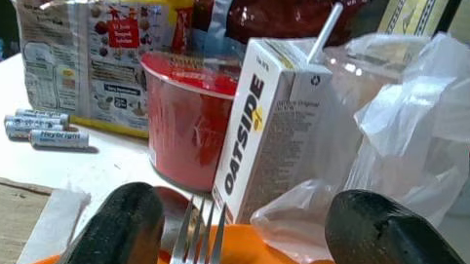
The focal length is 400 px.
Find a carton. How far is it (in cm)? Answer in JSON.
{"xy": [284, 89], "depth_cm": 20.1}
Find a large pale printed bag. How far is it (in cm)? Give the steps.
Position in the image: (89, 23)
Edges: (21, 51), (188, 37)
Size in pixels = √((188 − 21)² + (51 − 37)²) = 168 px
True size ≈ 14.8 cm
Depth = focal length × true size / size in pixels = 400 × 14.8 / 168 = 35.2 cm
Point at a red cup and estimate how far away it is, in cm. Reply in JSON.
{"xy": [190, 89], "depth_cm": 25.9}
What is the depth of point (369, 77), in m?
0.203
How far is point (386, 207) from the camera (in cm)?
8.2
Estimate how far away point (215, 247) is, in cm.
21.0
